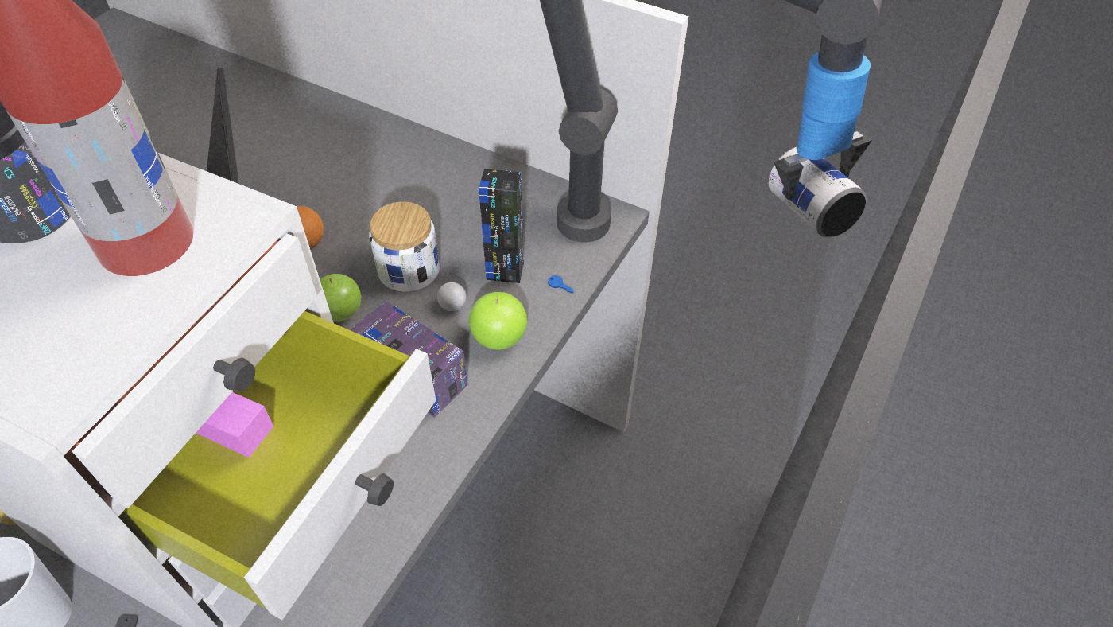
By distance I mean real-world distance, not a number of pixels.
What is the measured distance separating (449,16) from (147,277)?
2.294 ft

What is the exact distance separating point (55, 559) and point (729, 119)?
2.056m

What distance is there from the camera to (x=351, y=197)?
4.236ft

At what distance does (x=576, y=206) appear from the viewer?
47.30 inches

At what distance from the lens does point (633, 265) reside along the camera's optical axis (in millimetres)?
1387

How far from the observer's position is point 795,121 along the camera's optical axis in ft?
8.063

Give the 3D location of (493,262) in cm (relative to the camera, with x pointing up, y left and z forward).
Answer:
(7.0, 8.8, 115.6)

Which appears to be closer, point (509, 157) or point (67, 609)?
point (67, 609)

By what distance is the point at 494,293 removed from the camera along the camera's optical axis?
108.6 centimetres

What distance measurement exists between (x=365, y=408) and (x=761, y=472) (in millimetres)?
1127

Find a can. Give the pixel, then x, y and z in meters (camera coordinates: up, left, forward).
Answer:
(822,196), at (0.143, -0.326, 1.016)

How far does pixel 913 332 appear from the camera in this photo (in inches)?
77.22

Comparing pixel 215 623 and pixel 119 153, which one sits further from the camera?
pixel 215 623

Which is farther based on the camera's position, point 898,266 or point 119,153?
point 119,153

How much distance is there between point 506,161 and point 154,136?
59.0 centimetres

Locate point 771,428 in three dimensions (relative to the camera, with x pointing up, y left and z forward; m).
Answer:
(-0.248, -0.464, 1.790)

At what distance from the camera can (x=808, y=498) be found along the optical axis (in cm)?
42.4

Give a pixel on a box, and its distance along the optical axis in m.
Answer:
(502,224), 1.095 m

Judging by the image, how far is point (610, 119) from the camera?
1.097 m
